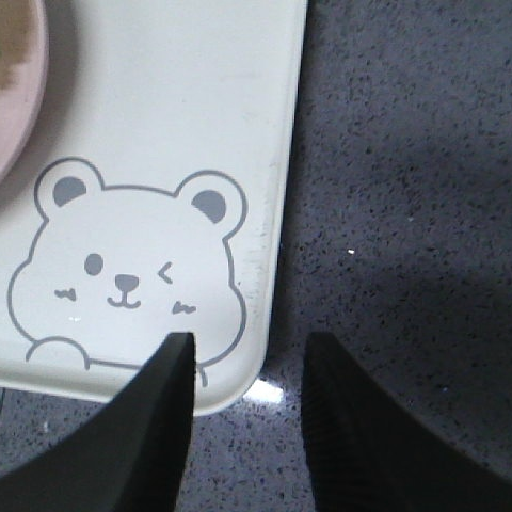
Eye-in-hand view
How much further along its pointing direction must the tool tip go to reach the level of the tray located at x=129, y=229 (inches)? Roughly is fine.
5 in
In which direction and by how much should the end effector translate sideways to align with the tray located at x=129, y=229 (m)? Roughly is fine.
Left by 0.06 m
